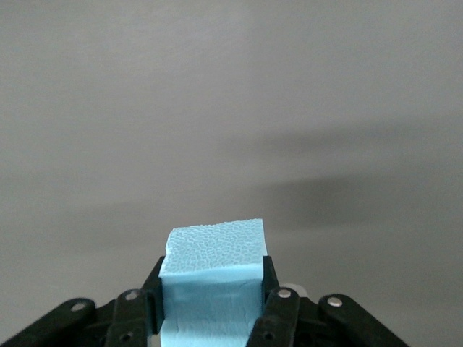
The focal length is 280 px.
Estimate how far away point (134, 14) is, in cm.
35.1
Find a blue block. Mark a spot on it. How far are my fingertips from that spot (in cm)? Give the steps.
Where the fingertips would meet: pixel (216, 282), depth ≈ 16.4 cm
Blue block: pixel (211, 274), depth ≈ 12.3 cm
Forward = object depth − fingertip depth = 12.3 − 16.4 = -4.1 cm
Right of the fingertips ≈ 0.1 cm
Down from the fingertips ≈ -1.9 cm
Total distance = √(forward² + right² + down²) = √((-4.1)² + 0.1² + (-1.9)²) = 4.5 cm
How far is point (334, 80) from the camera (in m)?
0.367
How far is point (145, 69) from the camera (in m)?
0.372
